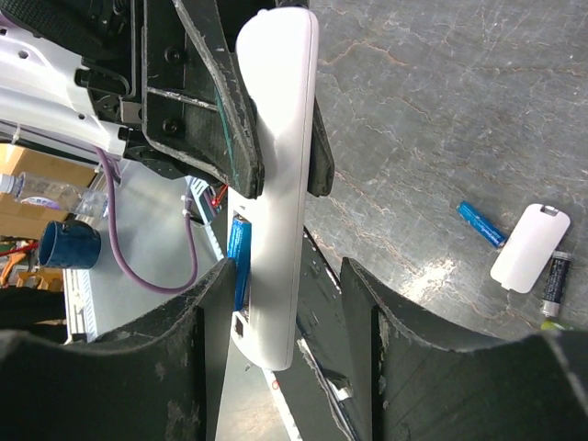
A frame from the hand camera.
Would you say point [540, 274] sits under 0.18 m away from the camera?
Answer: Nope.
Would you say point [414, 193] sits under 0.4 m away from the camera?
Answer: Yep.
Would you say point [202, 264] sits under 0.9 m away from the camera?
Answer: Yep.
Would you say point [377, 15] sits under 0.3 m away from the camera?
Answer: Nope.
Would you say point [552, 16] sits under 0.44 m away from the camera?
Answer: Yep.
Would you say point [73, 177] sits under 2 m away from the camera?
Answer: Yep.
